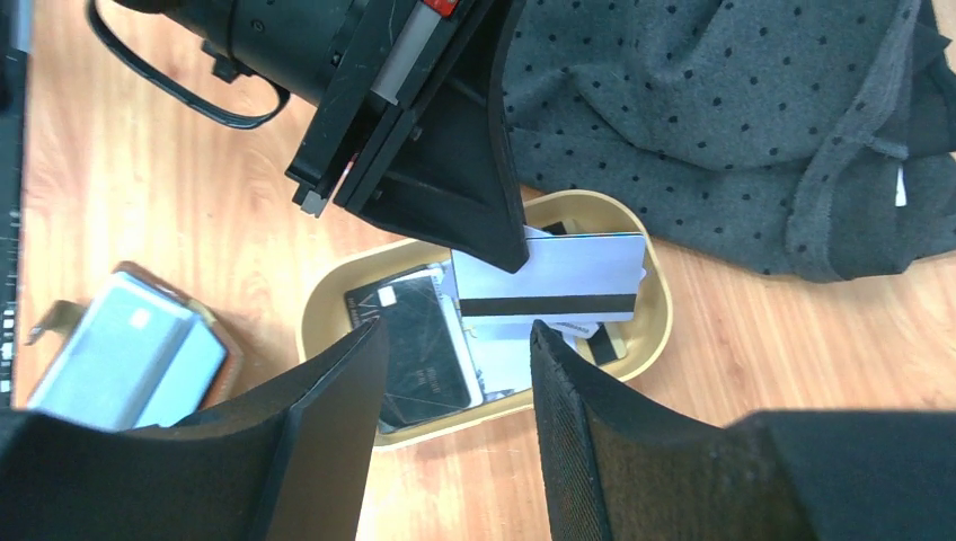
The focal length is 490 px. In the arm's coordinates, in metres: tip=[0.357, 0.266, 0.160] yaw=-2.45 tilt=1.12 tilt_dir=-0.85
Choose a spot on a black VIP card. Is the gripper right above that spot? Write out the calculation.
Black VIP card: at (430, 393)
Spot straight below the gripper: (478, 360)
Error right in the picture: about -0.027 m
Error up in the picture: about -0.018 m
Picture right, in the arm's axes = (cos(yaw), sin(yaw)) = (cos(-2.45), sin(-2.45)) = (-0.770, -0.638)
Picture up, in the arm's axes = (-sin(yaw), cos(yaw)) = (0.638, -0.770)
Move = error right * picture right + error up * picture up = -0.027 * (-0.770, -0.638) + (-0.018) * (0.638, -0.770) = (0.009, 0.031) m
Goal = tip + move = (0.357, 0.266) + (0.009, 0.031) = (0.366, 0.297) m
Length of the move = sqrt(0.009^2 + 0.031^2) = 0.032 m
Lined up (within 0.02 m)? 0.032 >= 0.02, so no
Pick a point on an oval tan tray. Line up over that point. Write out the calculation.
Oval tan tray: at (599, 214)
Spot straight below the gripper: (478, 360)
Error right in the picture: about 0.068 m
Error up in the picture: about 0.077 m
Picture right, in the arm's axes = (cos(yaw), sin(yaw)) = (cos(-2.45), sin(-2.45)) = (-0.770, -0.638)
Picture up, in the arm's axes = (-sin(yaw), cos(yaw)) = (0.638, -0.770)
Move = error right * picture right + error up * picture up = 0.068 * (-0.770, -0.638) + 0.077 * (0.638, -0.770) = (-0.003, -0.103) m
Goal = tip + move = (0.357, 0.266) + (-0.003, -0.103) = (0.354, 0.163) m
Length of the move = sqrt((-0.003)^2 + (-0.103)^2) = 0.103 m
Lined up to begin with (within 0.02 m)? 0.103 >= 0.02, so no
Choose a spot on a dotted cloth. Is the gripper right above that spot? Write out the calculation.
Dotted cloth: at (742, 113)
Spot straight below the gripper: (478, 360)
Error right in the picture: about 0.138 m
Error up in the picture: about 0.120 m
Picture right, in the arm's axes = (cos(yaw), sin(yaw)) = (cos(-2.45), sin(-2.45)) = (-0.770, -0.638)
Picture up, in the arm's axes = (-sin(yaw), cos(yaw)) = (0.638, -0.770)
Move = error right * picture right + error up * picture up = 0.138 * (-0.770, -0.638) + 0.120 * (0.638, -0.770) = (-0.030, -0.180) m
Goal = tip + move = (0.357, 0.266) + (-0.030, -0.180) = (0.327, 0.086) m
Length of the move = sqrt((-0.030)^2 + (-0.180)^2) = 0.182 m
Lined up (within 0.02 m)? 0.182 >= 0.02, so no
